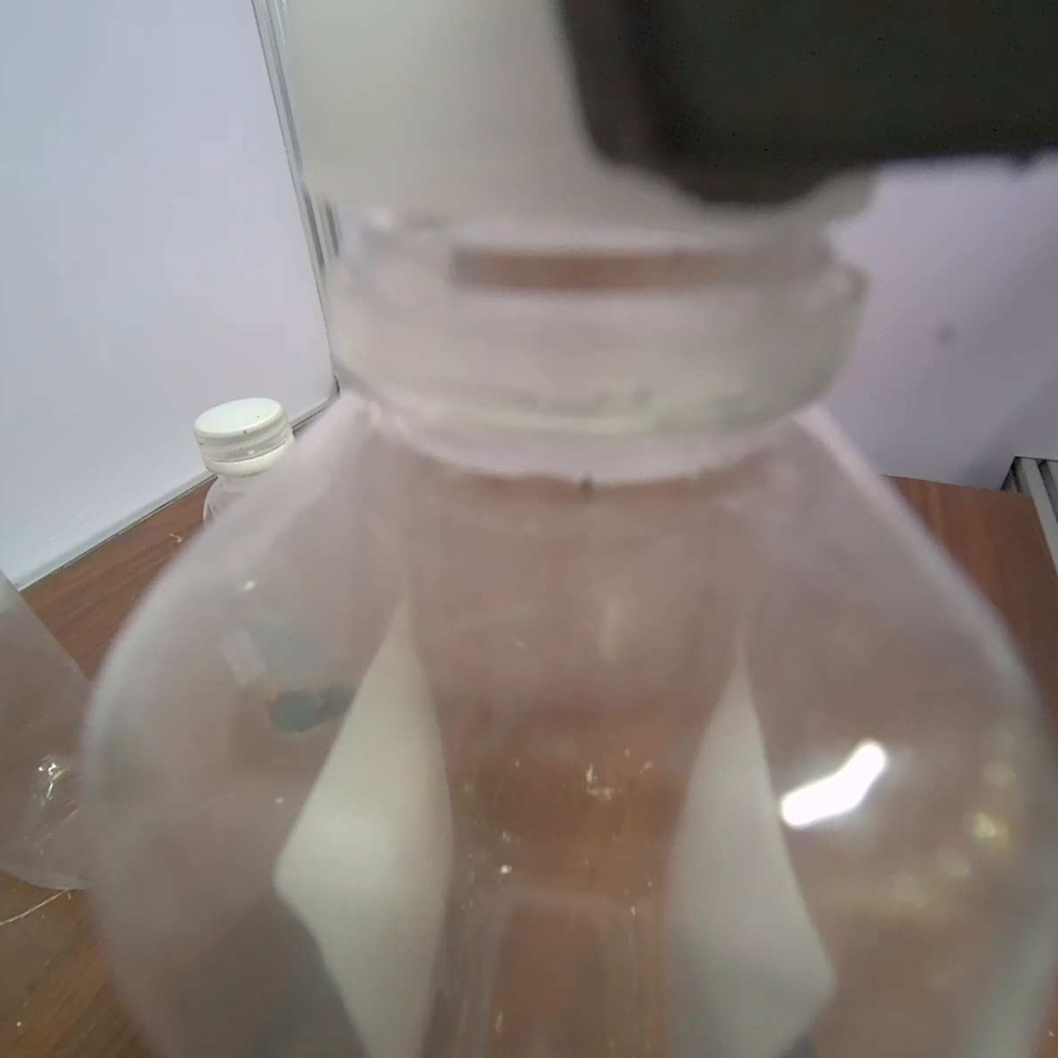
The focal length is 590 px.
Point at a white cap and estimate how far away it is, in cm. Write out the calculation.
Pixel: (242, 435)
Edges: (200, 451), (288, 423)
Size in the image = sqrt((288 - 200)^2 + (451 - 423)^2) = 92 px
Real size ≈ 3.9 cm
Distance = focal length * real size / size in the image = 590 * 3.9 / 92 = 25.0 cm
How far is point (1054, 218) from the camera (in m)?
0.403
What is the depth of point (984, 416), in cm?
48.5
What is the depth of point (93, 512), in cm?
52.1
